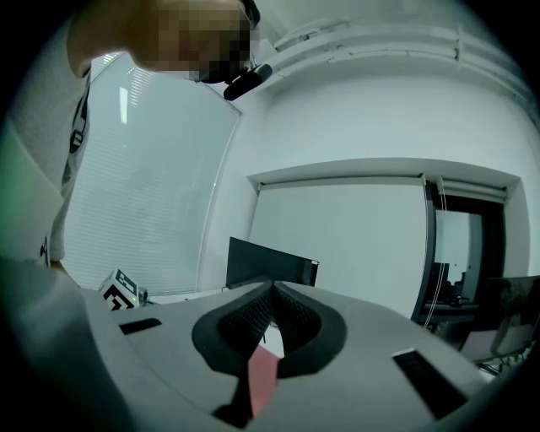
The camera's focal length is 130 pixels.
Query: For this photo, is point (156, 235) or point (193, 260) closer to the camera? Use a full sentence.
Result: Looking at point (156, 235) and point (193, 260), the camera sits closer to point (156, 235).
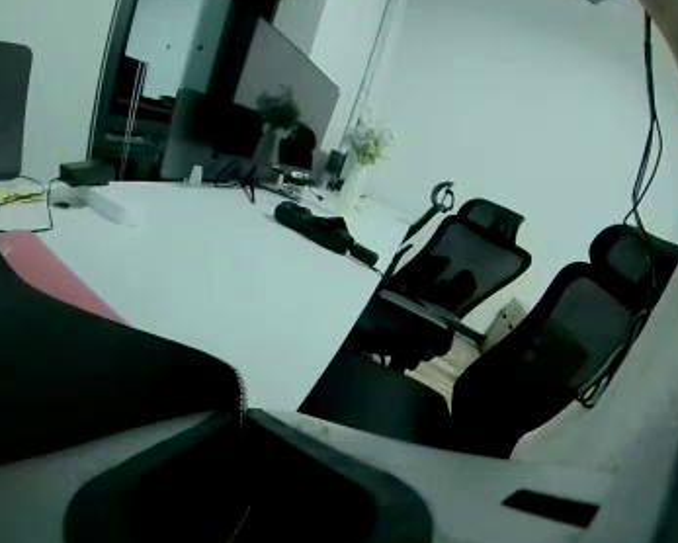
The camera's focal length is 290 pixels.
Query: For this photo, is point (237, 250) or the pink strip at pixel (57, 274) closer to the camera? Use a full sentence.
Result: Looking at point (237, 250) and the pink strip at pixel (57, 274), the camera sits closer to the pink strip at pixel (57, 274).
